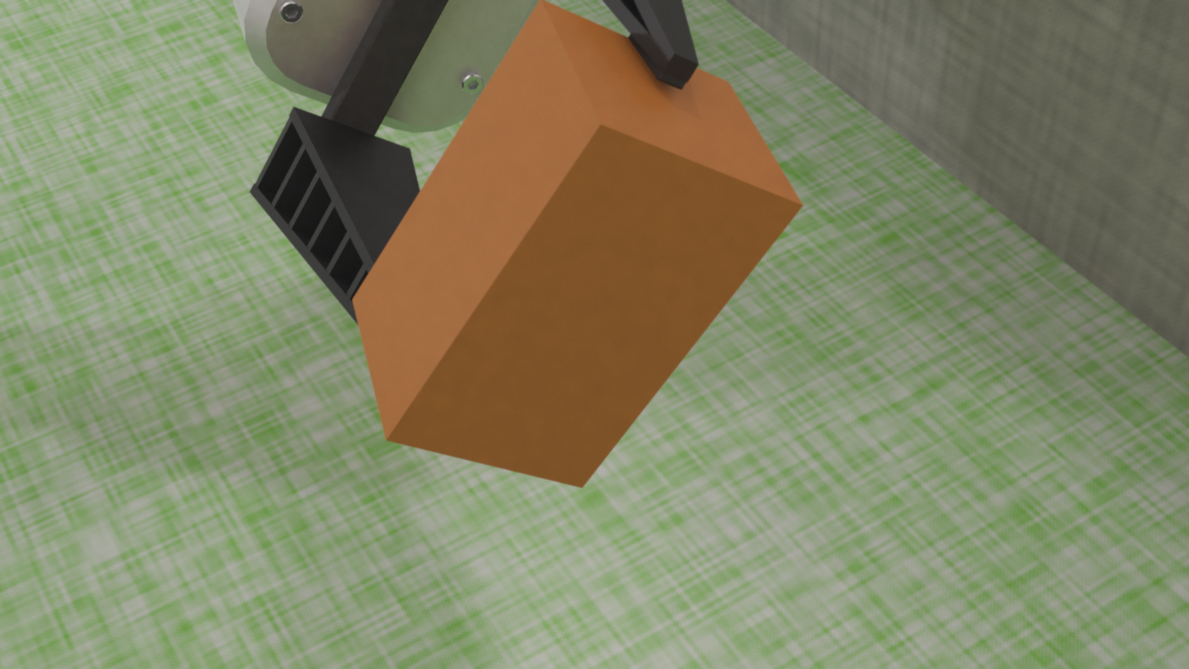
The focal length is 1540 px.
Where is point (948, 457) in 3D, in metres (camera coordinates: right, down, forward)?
(0.110, 0.038, 0.481)

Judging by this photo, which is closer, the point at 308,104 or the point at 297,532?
the point at 297,532

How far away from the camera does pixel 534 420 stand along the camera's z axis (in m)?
0.249

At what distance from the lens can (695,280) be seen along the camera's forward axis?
23.8 centimetres

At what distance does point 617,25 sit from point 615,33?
1.385ft

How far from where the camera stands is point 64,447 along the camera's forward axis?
496mm

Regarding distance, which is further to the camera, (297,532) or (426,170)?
(426,170)

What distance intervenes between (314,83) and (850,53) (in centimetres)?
31.9

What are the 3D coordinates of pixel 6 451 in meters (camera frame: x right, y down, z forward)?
(-0.189, 0.038, 0.495)

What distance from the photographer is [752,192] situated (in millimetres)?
229

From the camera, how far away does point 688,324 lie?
0.800 ft

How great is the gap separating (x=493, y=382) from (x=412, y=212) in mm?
35

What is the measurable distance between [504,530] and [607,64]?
0.838ft

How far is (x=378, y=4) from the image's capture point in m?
0.329

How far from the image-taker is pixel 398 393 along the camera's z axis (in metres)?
0.244

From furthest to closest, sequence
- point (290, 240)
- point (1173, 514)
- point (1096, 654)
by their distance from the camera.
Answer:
point (1173, 514) > point (1096, 654) > point (290, 240)

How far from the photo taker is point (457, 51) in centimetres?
34.2

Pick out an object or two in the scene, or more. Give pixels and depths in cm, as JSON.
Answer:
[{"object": "block", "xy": [566, 253], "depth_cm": 22.7}]
